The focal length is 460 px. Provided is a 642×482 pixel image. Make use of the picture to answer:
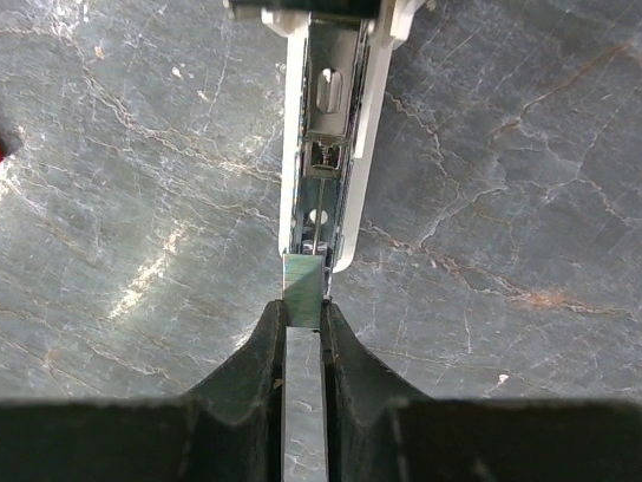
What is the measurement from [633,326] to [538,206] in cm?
8.3

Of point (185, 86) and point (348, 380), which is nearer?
point (348, 380)

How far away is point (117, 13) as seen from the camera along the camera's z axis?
0.141 m

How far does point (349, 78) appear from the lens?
114mm

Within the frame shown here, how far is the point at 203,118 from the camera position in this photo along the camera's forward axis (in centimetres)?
16.0

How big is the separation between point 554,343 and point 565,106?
11.6cm

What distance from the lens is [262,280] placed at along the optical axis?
0.205 m

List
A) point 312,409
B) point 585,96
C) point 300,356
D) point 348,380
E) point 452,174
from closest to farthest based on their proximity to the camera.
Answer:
1. point 348,380
2. point 585,96
3. point 452,174
4. point 300,356
5. point 312,409

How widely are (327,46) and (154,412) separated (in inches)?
3.71

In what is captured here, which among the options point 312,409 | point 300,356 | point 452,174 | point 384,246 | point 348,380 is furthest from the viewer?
point 312,409

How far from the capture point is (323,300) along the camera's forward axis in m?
0.145

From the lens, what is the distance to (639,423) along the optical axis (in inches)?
1.31

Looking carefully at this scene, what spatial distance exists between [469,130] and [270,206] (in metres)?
0.077

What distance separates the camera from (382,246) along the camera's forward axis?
188 millimetres

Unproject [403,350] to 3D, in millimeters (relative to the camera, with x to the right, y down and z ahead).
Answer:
(40, 54, 226)

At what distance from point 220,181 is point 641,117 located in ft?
0.467

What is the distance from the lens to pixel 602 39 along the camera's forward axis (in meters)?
0.134

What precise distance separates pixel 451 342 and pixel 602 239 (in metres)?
0.079

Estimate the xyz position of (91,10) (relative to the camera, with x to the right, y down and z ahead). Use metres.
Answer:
(-0.071, -0.071, 0.141)

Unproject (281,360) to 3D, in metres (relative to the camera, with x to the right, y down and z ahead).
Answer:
(-0.009, 0.026, 0.100)

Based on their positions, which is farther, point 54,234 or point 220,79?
point 54,234

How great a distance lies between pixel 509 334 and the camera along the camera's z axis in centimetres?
21.2

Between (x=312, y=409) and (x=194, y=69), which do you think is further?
(x=312, y=409)
